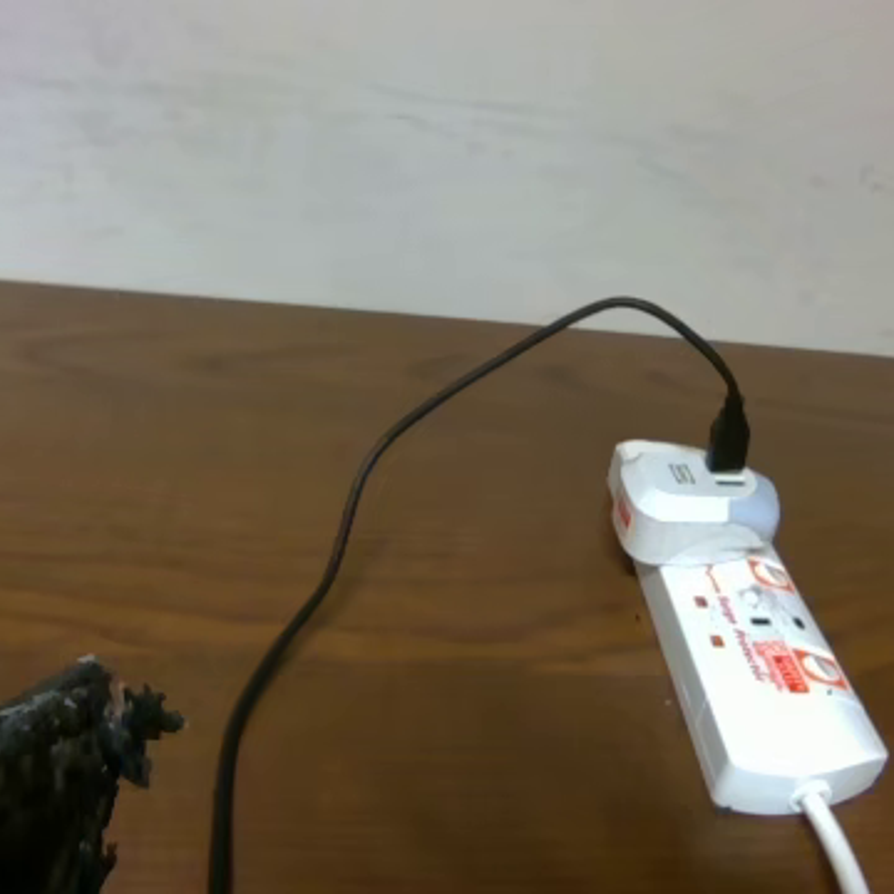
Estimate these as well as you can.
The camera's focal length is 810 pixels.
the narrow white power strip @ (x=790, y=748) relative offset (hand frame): right: 3.8 inches; down: 5.5 inches; forward: 5.4 inches
